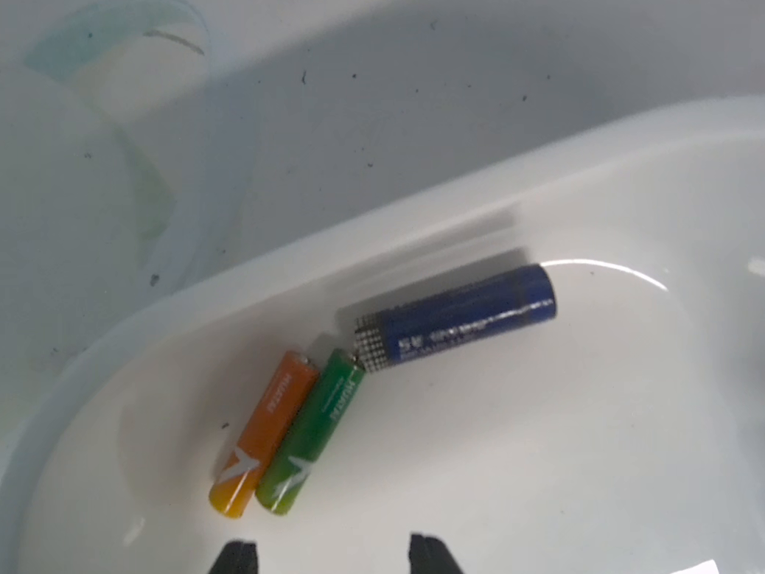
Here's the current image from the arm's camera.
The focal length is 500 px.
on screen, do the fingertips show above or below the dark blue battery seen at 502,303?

below

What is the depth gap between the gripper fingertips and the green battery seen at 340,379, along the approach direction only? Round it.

4 centimeters

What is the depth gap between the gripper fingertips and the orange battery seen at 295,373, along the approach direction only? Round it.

4 centimeters

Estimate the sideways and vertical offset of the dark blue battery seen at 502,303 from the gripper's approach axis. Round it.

4 centimeters to the right, then 3 centimeters up

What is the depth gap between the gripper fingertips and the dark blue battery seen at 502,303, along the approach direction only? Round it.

4 centimeters

